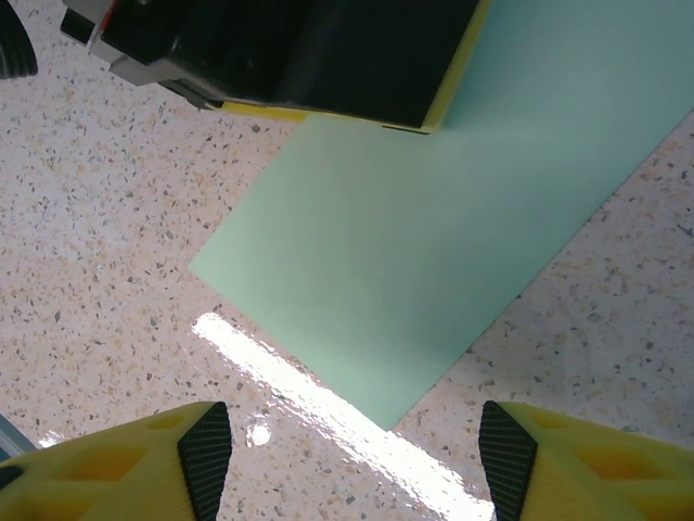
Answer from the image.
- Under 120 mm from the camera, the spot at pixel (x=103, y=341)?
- No
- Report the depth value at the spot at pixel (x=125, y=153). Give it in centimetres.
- 20.0 cm
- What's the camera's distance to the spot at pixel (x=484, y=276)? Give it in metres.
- 0.150 m
